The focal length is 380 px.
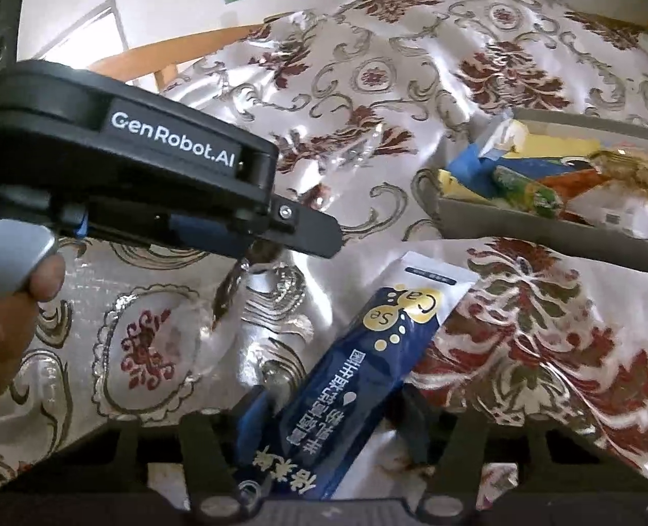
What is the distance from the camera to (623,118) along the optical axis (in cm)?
37.5

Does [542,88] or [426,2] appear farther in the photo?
[426,2]

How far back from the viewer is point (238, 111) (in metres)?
0.407

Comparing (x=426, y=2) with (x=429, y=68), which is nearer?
(x=429, y=68)

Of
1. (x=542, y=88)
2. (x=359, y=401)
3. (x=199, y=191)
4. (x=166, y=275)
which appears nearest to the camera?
(x=199, y=191)

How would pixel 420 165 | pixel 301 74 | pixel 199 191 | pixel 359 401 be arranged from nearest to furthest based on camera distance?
pixel 199 191 < pixel 359 401 < pixel 420 165 < pixel 301 74

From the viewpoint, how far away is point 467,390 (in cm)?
15.1

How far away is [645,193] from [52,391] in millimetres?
352

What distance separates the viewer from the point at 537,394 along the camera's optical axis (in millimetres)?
143

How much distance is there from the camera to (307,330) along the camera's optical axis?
0.546ft

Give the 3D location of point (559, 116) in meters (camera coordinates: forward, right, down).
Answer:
(0.367, 0.274, -0.181)

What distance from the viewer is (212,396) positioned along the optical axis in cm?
16.3

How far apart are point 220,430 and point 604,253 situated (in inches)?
8.81

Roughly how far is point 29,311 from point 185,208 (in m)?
0.064

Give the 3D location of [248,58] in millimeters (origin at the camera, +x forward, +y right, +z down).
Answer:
(604, -135, -367)

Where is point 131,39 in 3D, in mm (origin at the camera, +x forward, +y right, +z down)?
(1161, -738, -885)

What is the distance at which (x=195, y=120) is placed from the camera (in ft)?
0.283

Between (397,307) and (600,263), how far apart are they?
5.31 inches

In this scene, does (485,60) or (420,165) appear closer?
(420,165)

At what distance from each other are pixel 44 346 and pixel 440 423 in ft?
0.699

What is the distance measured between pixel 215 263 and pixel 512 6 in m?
0.664

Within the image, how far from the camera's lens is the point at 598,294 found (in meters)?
0.170

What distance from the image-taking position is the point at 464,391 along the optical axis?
0.151 m
